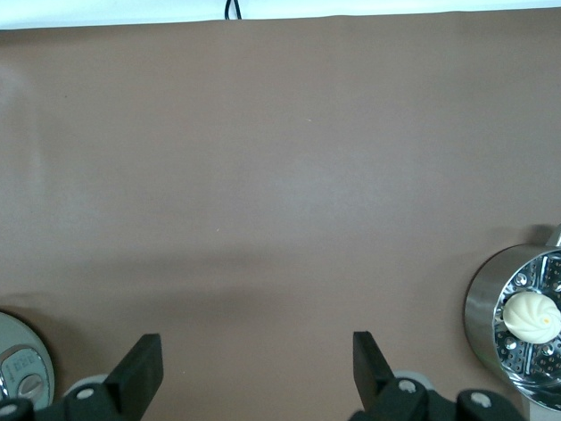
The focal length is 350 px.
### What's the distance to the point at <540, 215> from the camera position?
About 56.6 cm from the camera.

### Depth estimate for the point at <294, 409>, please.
Roughly 56.1 cm.

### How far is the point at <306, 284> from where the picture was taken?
About 56.4 cm.

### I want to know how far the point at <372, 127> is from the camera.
Depth: 56.6 cm.

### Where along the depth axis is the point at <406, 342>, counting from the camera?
It's about 56.4 cm away.

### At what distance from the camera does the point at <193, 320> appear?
56.3 cm, roughly.

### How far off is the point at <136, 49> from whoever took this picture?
Roughly 56.7 cm from the viewpoint.

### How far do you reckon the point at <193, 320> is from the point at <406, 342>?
Around 35.2 cm, point to point.

